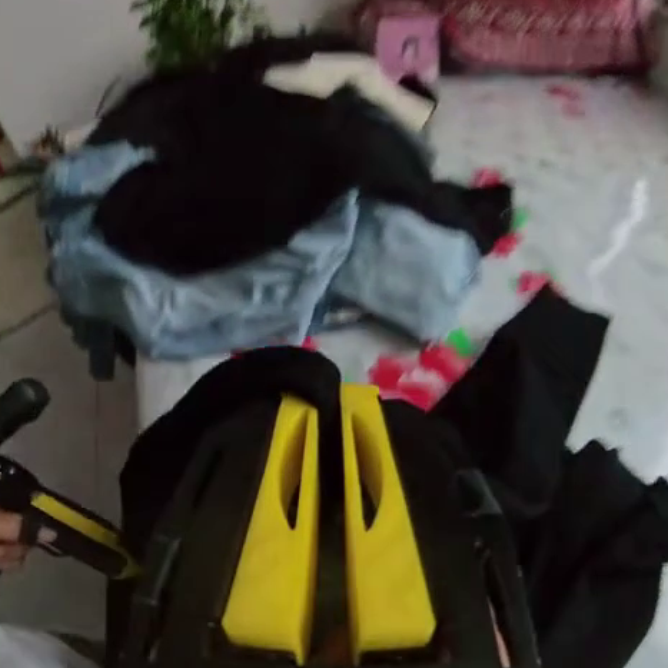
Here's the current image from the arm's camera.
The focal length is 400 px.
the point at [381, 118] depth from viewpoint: 82.9 cm
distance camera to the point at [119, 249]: 66.4 cm
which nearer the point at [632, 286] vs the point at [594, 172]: the point at [632, 286]
